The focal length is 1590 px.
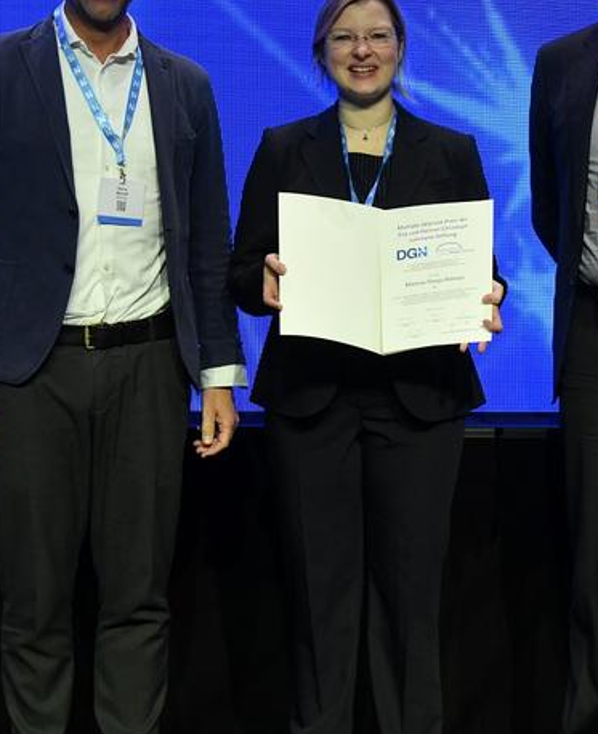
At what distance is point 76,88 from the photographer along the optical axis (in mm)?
2900

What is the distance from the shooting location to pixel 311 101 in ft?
12.2

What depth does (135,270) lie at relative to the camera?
9.50 feet

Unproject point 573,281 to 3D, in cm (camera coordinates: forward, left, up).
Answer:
(293, -51, 16)

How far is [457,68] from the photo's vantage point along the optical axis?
3.73 meters

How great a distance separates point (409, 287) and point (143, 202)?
519 mm

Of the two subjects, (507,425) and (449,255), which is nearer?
(449,255)

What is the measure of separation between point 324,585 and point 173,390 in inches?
17.9

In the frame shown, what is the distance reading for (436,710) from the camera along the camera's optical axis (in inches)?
115

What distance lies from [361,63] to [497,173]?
1010 millimetres

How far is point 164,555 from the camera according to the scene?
2.98 m

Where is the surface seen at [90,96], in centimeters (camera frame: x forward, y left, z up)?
(289, 38, 49)

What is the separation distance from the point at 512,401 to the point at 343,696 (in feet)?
3.45

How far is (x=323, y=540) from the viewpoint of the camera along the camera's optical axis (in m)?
2.90

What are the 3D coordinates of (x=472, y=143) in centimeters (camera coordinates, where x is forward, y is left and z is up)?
(293, -32, 41)

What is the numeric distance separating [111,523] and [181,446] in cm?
19

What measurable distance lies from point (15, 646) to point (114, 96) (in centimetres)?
102

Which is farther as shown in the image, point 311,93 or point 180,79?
point 311,93

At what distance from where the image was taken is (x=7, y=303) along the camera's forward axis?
285cm

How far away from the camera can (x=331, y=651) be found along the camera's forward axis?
115 inches

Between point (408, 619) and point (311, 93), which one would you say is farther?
point (311, 93)
